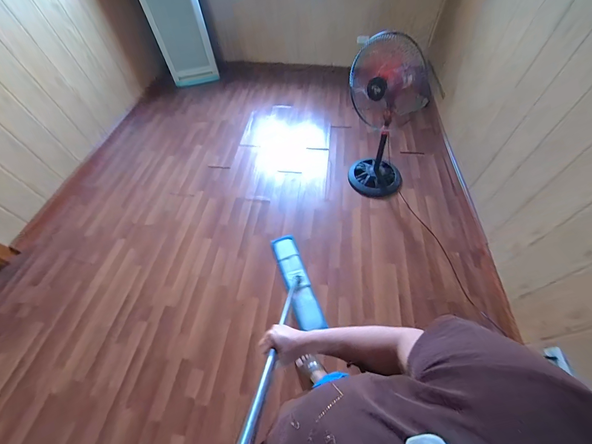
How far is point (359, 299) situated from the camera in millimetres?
1403

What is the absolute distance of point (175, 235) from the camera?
167.0 cm

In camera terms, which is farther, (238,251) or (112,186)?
(112,186)

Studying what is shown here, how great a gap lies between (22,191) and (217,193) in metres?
1.218

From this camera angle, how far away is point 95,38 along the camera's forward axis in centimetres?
197.9

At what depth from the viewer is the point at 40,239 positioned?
1705mm

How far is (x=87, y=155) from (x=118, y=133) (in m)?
0.348

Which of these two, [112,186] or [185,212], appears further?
[112,186]

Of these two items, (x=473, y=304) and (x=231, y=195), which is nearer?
(x=473, y=304)

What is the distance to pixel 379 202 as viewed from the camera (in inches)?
70.00

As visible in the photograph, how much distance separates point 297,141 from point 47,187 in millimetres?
1873

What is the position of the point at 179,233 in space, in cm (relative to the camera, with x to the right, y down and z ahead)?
(-77.7, 7.9, 167.6)

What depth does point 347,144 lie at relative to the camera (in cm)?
207.2

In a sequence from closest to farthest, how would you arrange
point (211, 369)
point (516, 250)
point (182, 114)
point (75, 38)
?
1. point (211, 369)
2. point (516, 250)
3. point (75, 38)
4. point (182, 114)

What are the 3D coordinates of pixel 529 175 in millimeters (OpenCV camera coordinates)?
(1095, -218, 1178)

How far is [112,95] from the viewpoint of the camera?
2.168 meters

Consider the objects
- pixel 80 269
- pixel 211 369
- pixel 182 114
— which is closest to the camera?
pixel 211 369

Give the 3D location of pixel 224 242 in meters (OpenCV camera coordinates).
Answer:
(-0.468, 0.137, 1.648)

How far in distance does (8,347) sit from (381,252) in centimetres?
214.2

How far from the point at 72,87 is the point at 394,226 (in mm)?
2511

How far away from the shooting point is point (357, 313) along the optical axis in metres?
1.362

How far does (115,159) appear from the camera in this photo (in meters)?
2.054

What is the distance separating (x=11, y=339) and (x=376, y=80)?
92.94 inches
